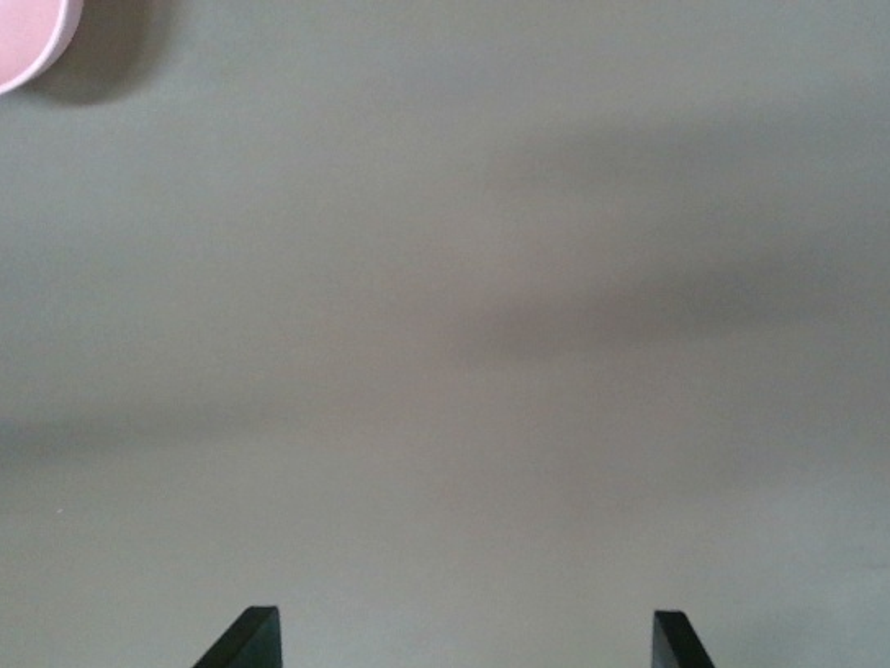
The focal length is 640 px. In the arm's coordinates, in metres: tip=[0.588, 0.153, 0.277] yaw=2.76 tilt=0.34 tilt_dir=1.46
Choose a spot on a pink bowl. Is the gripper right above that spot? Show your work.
Pink bowl: at (28, 31)
Going straight down, the gripper lands at: (453, 305)
Gap right in the picture ≈ -0.204 m
Gap up in the picture ≈ 0.155 m
Picture right, in the arm's axes = (cos(yaw), sin(yaw)) = (cos(2.76), sin(2.76)) = (-0.928, 0.372)
Picture up, in the arm's axes = (-sin(yaw), cos(yaw)) = (-0.372, -0.928)
Move = gap right × picture right + gap up × picture up = -0.204 × (-0.928, 0.372) + 0.155 × (-0.372, -0.928) = (0.132, -0.220) m
New position = tip + move = (0.588, 0.153) + (0.132, -0.220) = (0.720, -0.067) m
Length of the move = √(0.132² + (-0.220)²) = 0.257 m
Lined up (within 0.02 m)? 0.257 ≥ 0.02, so no
